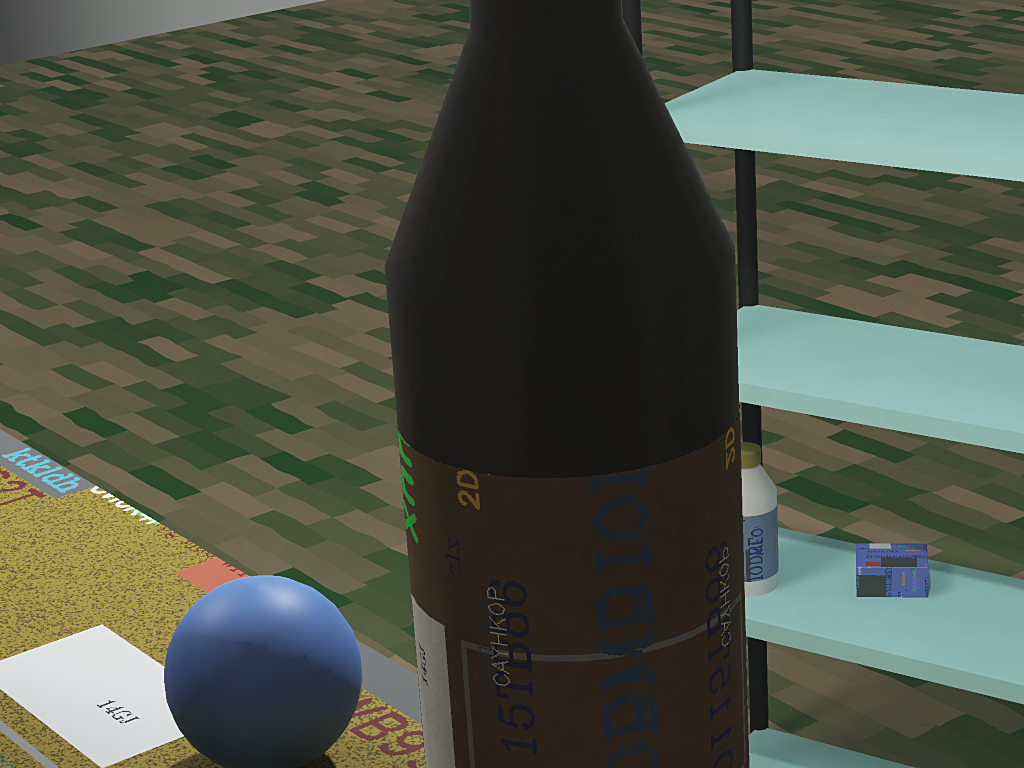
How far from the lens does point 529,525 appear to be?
489 millimetres

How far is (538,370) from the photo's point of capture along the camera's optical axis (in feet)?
1.560

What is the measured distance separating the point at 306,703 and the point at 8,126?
179.29 inches

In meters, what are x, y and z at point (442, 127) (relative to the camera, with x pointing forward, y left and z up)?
(0.488, 0.015, 0.054)

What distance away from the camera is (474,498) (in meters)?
0.492

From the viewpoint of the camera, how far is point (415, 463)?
0.504 m

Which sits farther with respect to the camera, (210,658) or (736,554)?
(210,658)

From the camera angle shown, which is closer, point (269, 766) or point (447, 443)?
point (447, 443)

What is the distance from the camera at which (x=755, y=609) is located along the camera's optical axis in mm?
2115

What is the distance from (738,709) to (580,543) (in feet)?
0.220

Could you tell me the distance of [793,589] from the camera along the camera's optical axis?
2.149 meters

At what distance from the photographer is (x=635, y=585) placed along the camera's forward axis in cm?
49.4

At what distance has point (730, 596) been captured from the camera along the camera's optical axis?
515mm

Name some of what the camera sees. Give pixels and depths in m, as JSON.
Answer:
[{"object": "ball", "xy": [263, 674], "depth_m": 0.645}]

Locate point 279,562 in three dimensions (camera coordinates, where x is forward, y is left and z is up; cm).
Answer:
(285.5, 28.4, -21.8)

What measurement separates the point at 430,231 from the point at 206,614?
209 millimetres

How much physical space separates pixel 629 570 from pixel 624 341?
5.1 cm

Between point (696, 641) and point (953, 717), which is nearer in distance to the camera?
point (696, 641)
